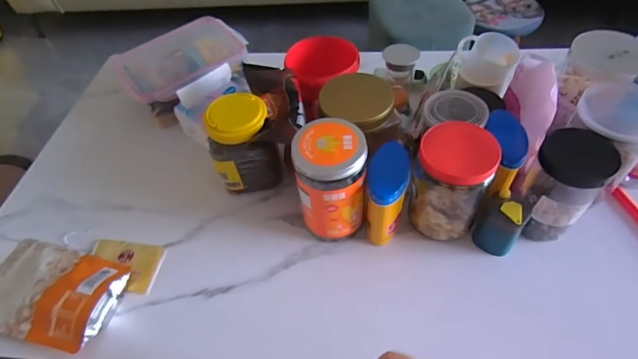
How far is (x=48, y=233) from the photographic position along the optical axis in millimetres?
640

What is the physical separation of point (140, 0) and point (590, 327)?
6.660 ft

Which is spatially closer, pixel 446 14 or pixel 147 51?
pixel 147 51

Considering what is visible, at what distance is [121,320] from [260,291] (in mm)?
194

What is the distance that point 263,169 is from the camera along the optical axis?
63.3 cm

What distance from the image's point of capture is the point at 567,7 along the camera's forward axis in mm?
1666

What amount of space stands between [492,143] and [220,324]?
44.1 cm

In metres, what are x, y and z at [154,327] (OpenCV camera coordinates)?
(-0.225, 0.203, 0.523)

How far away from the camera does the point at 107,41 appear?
204.9cm

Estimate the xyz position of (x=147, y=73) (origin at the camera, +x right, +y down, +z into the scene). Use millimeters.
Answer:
(-347, -215, 772)

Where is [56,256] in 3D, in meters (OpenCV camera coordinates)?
(-0.409, 0.120, 0.595)

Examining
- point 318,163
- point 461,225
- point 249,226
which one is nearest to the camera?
point 318,163

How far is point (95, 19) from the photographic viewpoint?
195.7 centimetres

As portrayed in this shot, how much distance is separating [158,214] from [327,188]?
1.090ft

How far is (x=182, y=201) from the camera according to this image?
0.666 meters

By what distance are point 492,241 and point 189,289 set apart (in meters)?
0.447

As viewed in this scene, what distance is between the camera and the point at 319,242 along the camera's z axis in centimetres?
59.0

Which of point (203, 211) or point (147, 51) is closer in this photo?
point (203, 211)

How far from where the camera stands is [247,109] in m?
0.573

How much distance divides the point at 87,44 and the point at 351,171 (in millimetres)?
2109

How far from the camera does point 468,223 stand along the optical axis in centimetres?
55.7

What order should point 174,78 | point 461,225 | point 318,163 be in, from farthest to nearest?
1. point 174,78
2. point 461,225
3. point 318,163

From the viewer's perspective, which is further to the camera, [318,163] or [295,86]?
[295,86]
